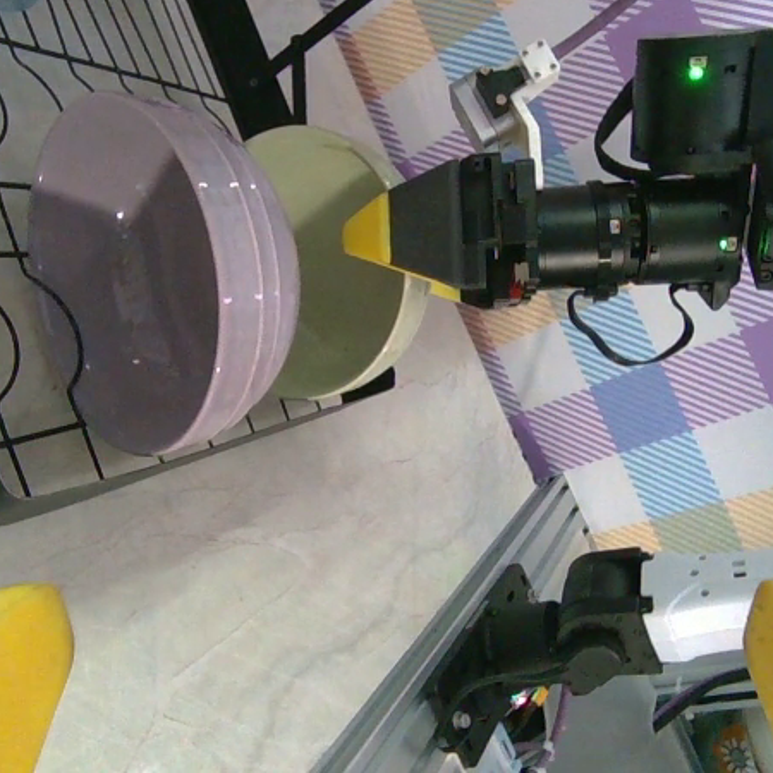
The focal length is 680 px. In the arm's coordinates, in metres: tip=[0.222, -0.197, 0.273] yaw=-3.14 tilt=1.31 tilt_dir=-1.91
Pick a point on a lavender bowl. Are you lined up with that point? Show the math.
Lavender bowl: pixel (145, 275)
Going straight down, the gripper lands: left of the image
Offset right in the image ≈ 0.028 m
Offset up in the image ≈ 0.216 m
Image right, in the arm's axes = (cos(yaw), sin(yaw)) = (cos(-3.14), sin(-3.14)) = (-1.000, -0.002)
Image up, in the arm's axes = (-sin(yaw), cos(yaw)) = (0.002, -1.000)
Move = offset right × image right + offset up × image up = 0.028 × (-1.000, -0.002) + 0.216 × (0.002, -1.000) = (-0.028, -0.216) m
Goal = tip + move = (0.222, -0.197) + (-0.028, -0.216) = (0.194, -0.413) m
Length of the move = √((-0.028)² + (-0.216)²) = 0.218 m
Lined up (within 0.02 m)? 0.218 ≥ 0.02, so no
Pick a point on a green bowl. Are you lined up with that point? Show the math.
Green bowl: pixel (334, 284)
Going straight down, the gripper lands: left of the image
Offset right in the image ≈ 0.116 m
Offset up in the image ≈ 0.253 m
Image right, in the arm's axes = (cos(yaw), sin(yaw)) = (cos(-3.14), sin(-3.14)) = (-1.000, -0.002)
Image up, in the arm's axes = (-sin(yaw), cos(yaw)) = (0.002, -1.000)
Move = offset right × image right + offset up × image up = 0.116 × (-1.000, -0.002) + 0.253 × (0.002, -1.000) = (-0.115, -0.253) m
Goal = tip + move = (0.222, -0.197) + (-0.115, -0.253) = (0.107, -0.450) m
Length of the move = √((-0.115)² + (-0.253)²) = 0.278 m
Lined up (within 0.02 m)? 0.278 ≥ 0.02, so no
